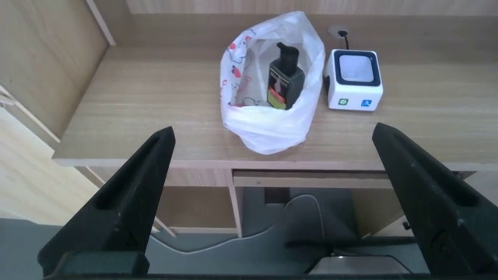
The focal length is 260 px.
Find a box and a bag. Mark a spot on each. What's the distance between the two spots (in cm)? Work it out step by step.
Box: at (355, 89), depth ≈ 49.2 cm
Bag: at (272, 128), depth ≈ 42.8 cm
Offset in the image plane ≈ 18.1 cm
Depth offset = 49.2 - 42.8 = 6.4 cm
Total distance = sqrt(offset in the image plane^2 + depth offset^2) = sqrt(18.1^2 + 6.4^2) = 19.2 cm
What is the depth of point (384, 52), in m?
0.640
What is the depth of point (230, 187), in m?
0.647
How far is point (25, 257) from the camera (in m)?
1.075
